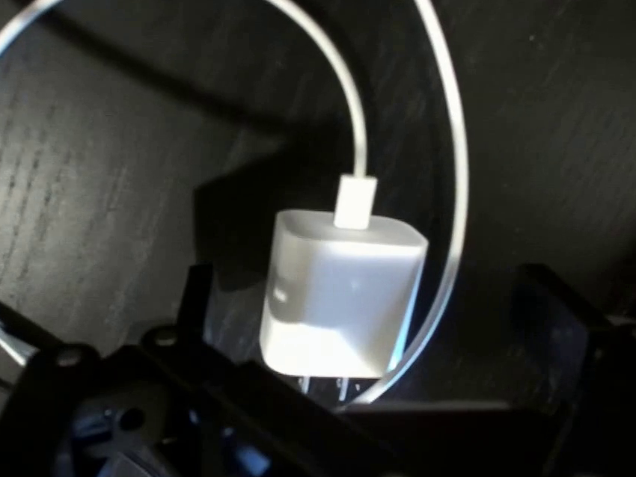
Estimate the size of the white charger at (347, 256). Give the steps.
Physical span ≈ 5.8 cm
Edges: (331, 377), (359, 177)
Span in pixels = √((359 − 331)² + (377 − 177)²) = 202 px
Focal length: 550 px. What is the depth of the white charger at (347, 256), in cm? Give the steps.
Distance = focal length × physical span ÷ span in pixels = 550 × 5.8 ÷ 202 = 15.8 cm
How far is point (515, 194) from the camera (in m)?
0.181
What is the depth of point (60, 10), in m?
0.146
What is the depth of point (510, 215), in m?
0.184
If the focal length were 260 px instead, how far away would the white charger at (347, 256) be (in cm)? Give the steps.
Distance = focal length × physical span ÷ span in pixels = 260 × 5.8 ÷ 202 = 7.5 cm
